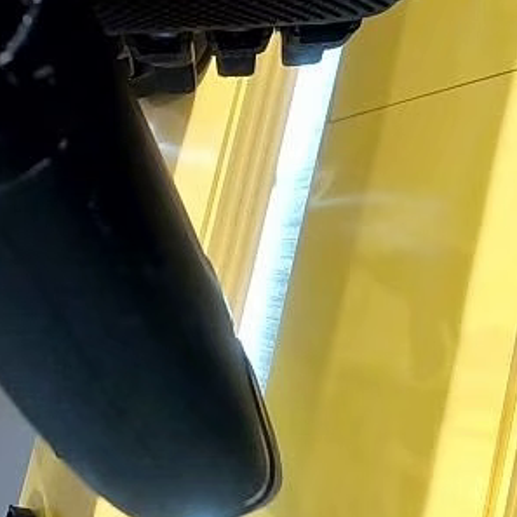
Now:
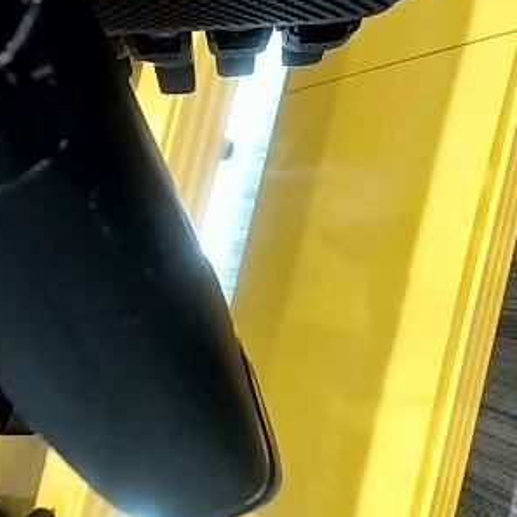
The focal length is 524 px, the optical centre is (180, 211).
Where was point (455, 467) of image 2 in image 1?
out of view
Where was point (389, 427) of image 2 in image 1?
[449, 462]
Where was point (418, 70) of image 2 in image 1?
[466, 96]
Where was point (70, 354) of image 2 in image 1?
on the gripper
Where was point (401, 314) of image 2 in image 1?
[458, 344]
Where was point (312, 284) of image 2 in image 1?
[362, 313]
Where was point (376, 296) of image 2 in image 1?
[431, 326]
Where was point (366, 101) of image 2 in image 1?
[413, 129]
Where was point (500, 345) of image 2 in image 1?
out of view
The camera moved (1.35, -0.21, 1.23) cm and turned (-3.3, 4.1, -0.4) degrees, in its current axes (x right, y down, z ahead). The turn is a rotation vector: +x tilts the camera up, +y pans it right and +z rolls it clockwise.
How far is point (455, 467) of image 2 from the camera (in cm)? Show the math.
Match in image 1: out of view, so can't triangulate
Depth ≈ 56.3 cm
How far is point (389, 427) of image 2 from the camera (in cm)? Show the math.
Match in image 1: (449, 462)
Lens distortion: small
Without the rotation = (449, 462) rotated by (3.3, -4.1, 0.4) degrees = (396, 420)
Parallax in x = 396 - 389 = 7 px, too small to triangulate
Depth ≈ 61.8 cm
